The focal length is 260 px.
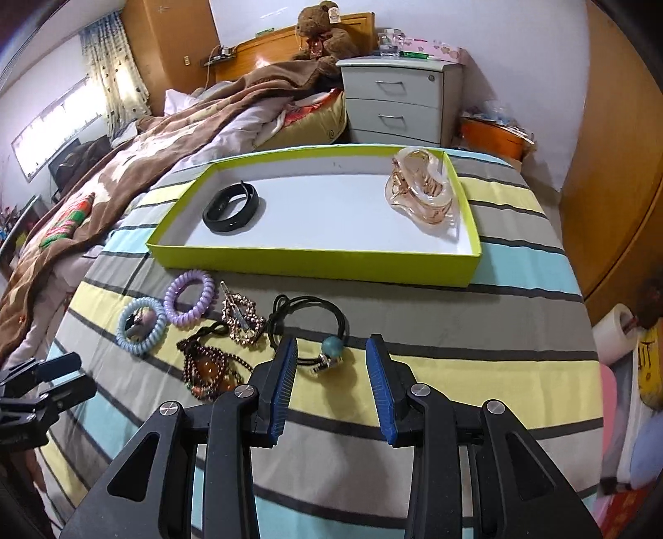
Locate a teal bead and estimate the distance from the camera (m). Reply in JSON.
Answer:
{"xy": [331, 347], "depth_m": 0.138}

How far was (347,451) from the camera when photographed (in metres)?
0.113

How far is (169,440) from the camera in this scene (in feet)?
0.167

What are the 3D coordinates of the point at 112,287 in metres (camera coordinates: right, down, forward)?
(-0.254, 0.010, 0.219)

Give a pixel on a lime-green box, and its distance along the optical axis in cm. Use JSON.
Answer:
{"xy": [315, 261], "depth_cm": 16.6}

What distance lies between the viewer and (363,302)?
0.168 m

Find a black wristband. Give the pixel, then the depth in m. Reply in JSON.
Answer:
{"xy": [231, 207], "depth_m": 0.259}

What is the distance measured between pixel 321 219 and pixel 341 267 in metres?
0.073

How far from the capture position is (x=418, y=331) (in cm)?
14.9

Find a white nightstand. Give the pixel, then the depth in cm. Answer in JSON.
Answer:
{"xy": [398, 100], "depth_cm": 72.3}

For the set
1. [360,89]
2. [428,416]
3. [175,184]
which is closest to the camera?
[428,416]

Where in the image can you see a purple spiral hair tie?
[177,310]

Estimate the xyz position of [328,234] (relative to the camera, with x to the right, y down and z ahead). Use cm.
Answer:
(-0.1, -3.7, 21.0)

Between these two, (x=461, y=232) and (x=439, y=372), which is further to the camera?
(x=461, y=232)

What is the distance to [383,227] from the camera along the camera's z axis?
207 millimetres

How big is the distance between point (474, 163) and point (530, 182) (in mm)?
1158

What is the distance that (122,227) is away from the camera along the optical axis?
305 mm

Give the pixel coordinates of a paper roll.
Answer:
(616, 327)

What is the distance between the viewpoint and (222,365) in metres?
0.146

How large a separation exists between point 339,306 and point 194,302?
4.68 inches

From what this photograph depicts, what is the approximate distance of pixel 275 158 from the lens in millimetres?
268

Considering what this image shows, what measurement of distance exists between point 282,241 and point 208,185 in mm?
154

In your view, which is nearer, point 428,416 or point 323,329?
point 428,416
